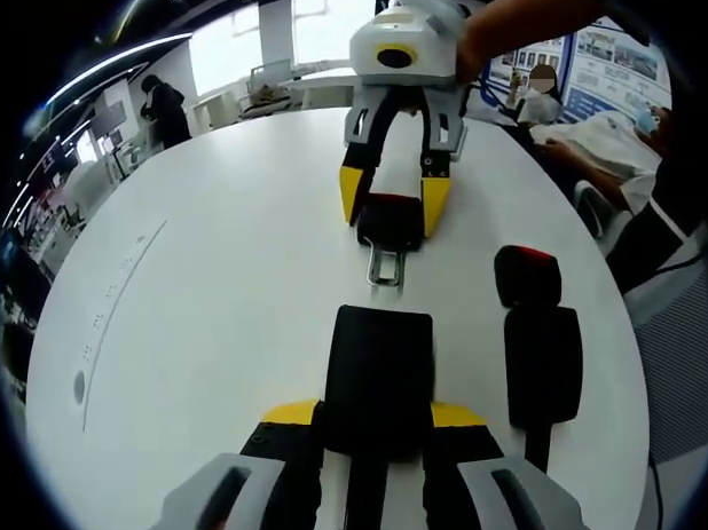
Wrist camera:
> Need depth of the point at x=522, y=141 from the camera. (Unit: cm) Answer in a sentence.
I'd say 75.7 cm.
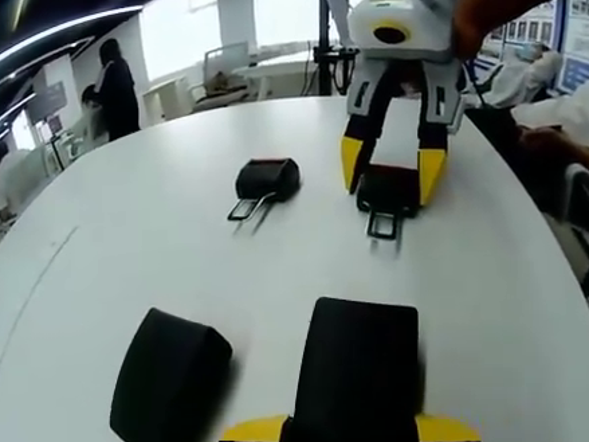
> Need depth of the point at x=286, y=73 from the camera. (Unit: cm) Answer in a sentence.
I'd say 166.7 cm.
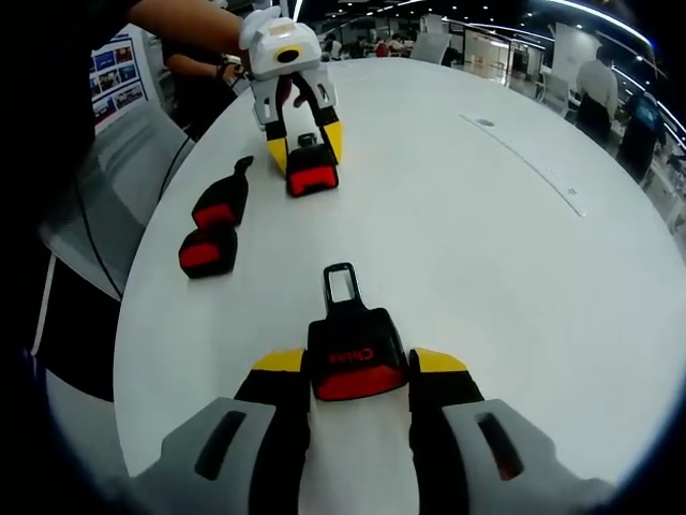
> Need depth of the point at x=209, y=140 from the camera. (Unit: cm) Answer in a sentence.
I'd say 44.8 cm.
